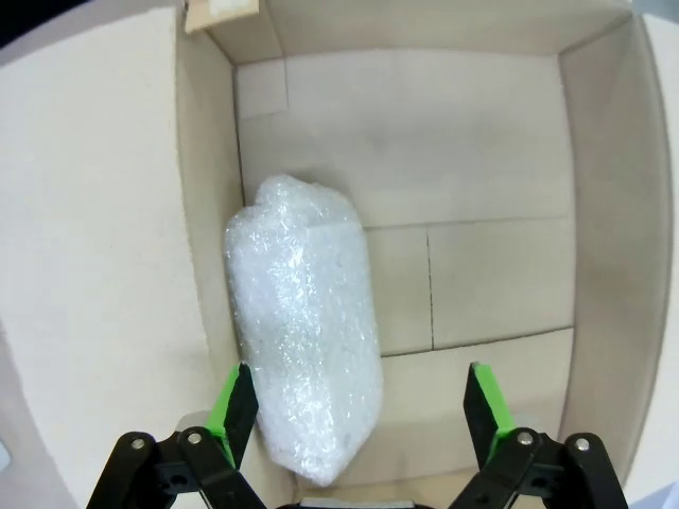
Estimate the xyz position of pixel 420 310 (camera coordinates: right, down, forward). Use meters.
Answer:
(0.058, 0.033, 0.270)

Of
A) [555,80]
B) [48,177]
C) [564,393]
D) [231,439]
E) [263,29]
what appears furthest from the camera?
[564,393]

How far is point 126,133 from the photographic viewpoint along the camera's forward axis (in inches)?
5.60

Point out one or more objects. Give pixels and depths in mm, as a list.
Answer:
- bubble-wrapped clock (306, 328): 184 mm
- cardboard box (476, 137): 248 mm

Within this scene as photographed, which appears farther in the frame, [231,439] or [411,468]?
[411,468]

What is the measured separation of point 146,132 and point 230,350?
114 mm

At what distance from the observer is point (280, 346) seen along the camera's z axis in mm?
188

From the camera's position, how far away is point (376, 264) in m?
0.26

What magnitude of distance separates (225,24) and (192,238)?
0.388 ft

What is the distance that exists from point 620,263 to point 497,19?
177 mm

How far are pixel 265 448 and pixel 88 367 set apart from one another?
0.12 m

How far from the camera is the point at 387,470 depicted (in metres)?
0.30

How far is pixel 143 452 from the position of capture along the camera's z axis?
0.09 meters

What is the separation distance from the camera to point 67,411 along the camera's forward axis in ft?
0.51

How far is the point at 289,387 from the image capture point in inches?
7.43

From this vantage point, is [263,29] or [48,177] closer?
[48,177]

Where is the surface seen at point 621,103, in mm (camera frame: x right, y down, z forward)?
(178, -101, 181)

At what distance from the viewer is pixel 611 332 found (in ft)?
0.74
